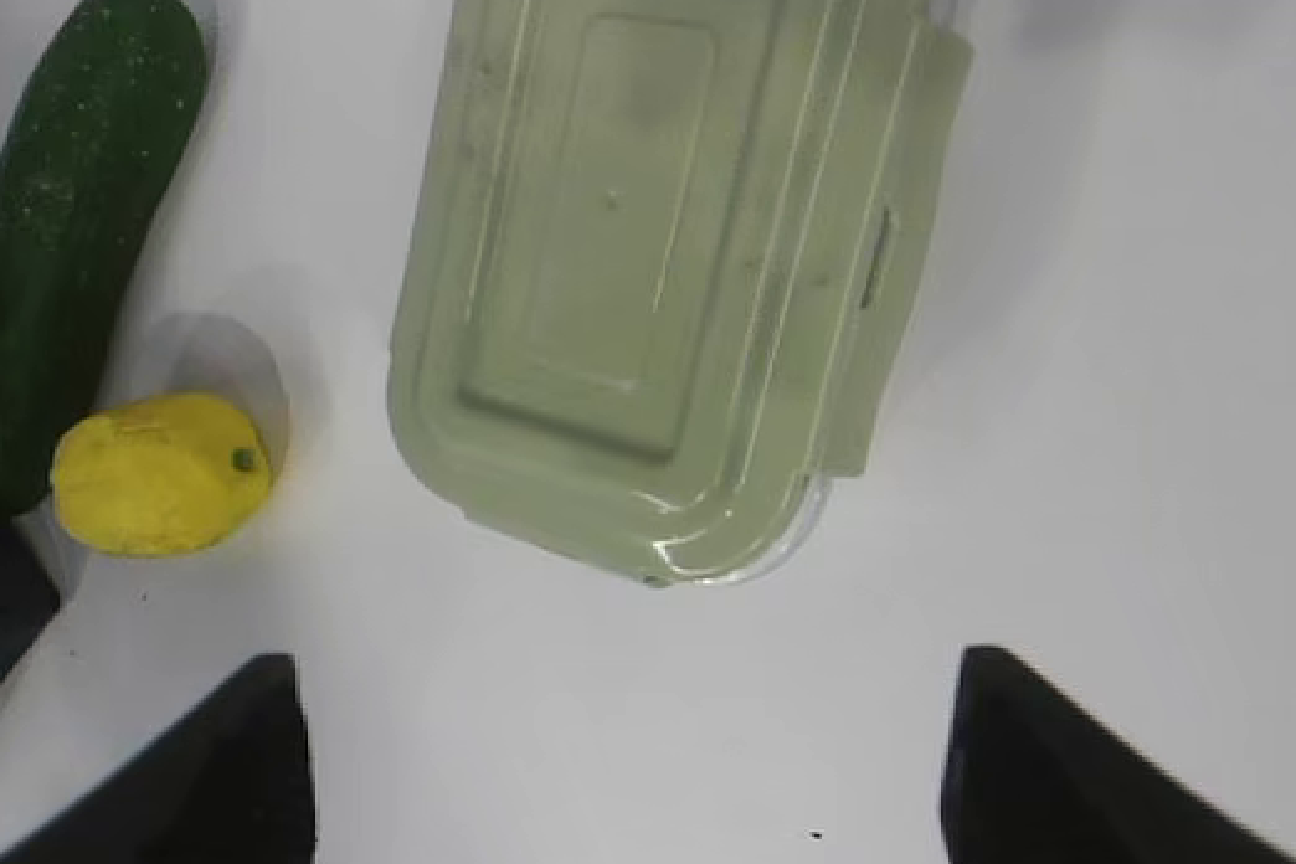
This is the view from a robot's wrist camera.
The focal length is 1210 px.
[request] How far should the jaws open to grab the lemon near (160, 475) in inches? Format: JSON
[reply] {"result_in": 2.3}
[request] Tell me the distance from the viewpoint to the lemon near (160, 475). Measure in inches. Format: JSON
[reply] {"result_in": 12.9}
